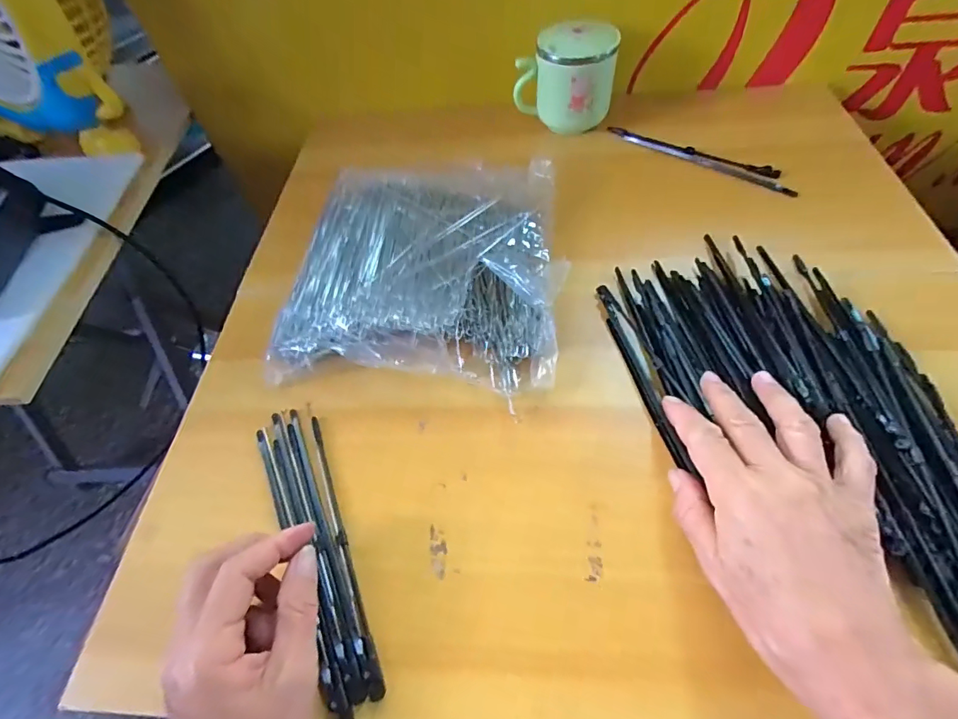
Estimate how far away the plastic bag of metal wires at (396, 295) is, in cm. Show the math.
Edge pixels: (267, 349), (558, 349)
Real span ~ 24.3 cm
Span in the image = 558 - 267 = 291 px
Focal length ~ 470 px
Depth = focal length * real span / span in the image = 470 * 24.3 / 291 = 39.2 cm
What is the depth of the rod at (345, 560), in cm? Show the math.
Edge pixels: (311, 420), (381, 699)
Real span ~ 17.7 cm
Span in the image = sqrt((381 - 311)**2 + (699 - 420)**2) = 288 px
Depth = focal length * real span / span in the image = 470 * 17.7 / 288 = 28.9 cm
